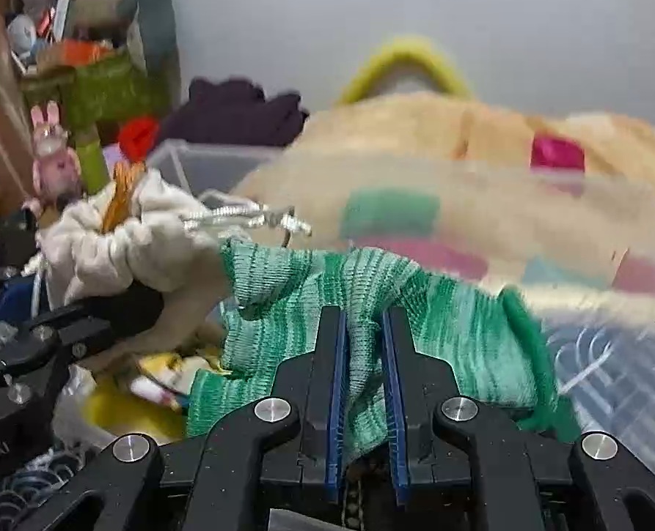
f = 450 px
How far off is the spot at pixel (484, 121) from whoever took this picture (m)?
0.631 meters
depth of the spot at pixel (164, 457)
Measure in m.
0.074 meters
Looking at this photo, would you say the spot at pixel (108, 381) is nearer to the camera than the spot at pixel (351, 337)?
no
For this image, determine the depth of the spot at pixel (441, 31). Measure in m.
1.245 meters
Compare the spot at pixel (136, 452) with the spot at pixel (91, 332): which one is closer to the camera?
the spot at pixel (136, 452)
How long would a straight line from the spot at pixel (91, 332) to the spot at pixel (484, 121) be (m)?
0.637 meters
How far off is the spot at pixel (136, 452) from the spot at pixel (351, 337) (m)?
0.067 meters
